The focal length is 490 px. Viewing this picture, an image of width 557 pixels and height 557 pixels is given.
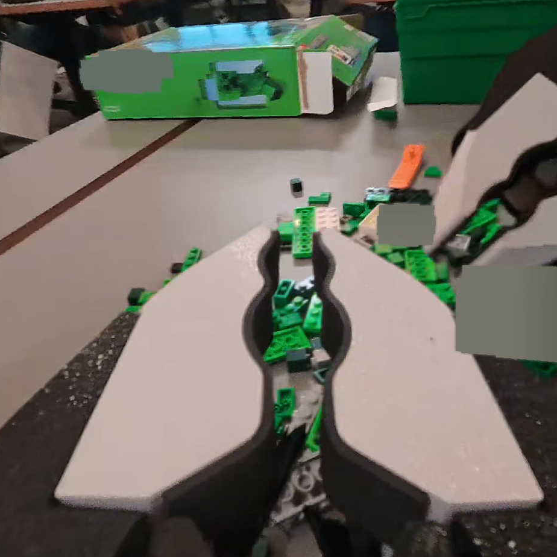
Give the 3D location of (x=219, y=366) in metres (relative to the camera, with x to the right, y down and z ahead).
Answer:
(-0.010, 0.015, 0.084)

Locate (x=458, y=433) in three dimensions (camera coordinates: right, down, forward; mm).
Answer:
(27, 23, 72)

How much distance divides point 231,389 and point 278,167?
1.239ft

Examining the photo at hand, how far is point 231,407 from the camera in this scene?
77mm

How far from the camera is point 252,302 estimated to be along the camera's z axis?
0.10 meters

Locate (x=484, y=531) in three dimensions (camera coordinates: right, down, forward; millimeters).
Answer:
(26, 31, 60)

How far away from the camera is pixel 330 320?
103 millimetres

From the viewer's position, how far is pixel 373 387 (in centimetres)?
8.0

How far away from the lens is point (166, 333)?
9.1cm

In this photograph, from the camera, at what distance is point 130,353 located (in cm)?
8.7

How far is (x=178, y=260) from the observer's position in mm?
329

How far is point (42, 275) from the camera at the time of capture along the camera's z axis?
0.33 m

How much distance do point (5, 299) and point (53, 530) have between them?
289 mm

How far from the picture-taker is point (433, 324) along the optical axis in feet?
0.30
